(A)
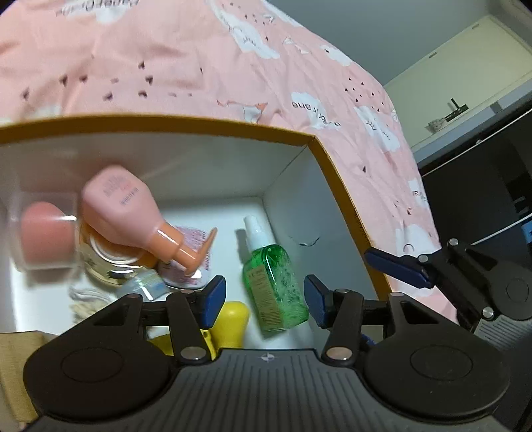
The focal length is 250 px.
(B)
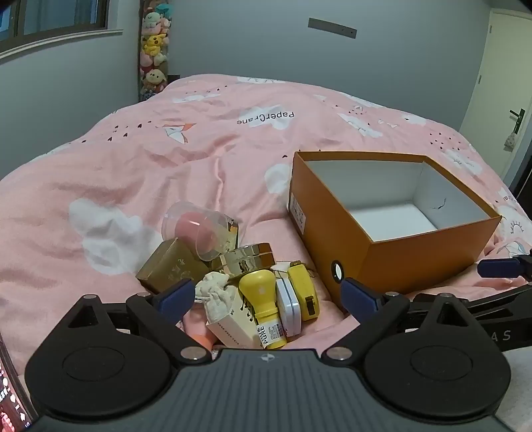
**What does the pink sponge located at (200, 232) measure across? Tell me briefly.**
5.2 centimeters wide.

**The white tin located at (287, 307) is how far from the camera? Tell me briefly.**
22.2 centimeters from the camera.

